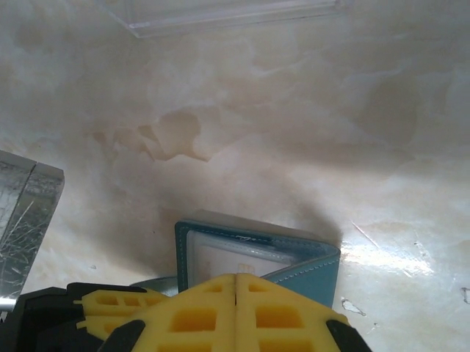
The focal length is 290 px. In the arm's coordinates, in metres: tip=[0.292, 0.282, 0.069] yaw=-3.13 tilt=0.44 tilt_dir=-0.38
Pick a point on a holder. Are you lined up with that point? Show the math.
Holder: pixel (316, 273)
Going straight down, the gripper lands at: (283, 218)
Offset right in the picture ≈ 0.020 m
Offset up in the picture ≈ -0.016 m
Picture right, in the arm's axes = (cos(yaw), sin(yaw)) = (cos(-3.13), sin(-3.13)) = (-1.000, -0.012)
Picture up, in the arm's axes = (-sin(yaw), cos(yaw)) = (0.012, -1.000)
Move = offset right · picture right + offset up · picture up = 0.020 · (-1.000, -0.012) + (-0.016) · (0.012, -1.000) = (-0.020, 0.016) m
Target = tip + move = (0.292, 0.282) + (-0.020, 0.016) = (0.272, 0.298) m
Distance to move = √((-0.020)² + 0.016²) = 0.026 m
Lined up (within 0.02 m)? 0.026 ≥ 0.02, so no
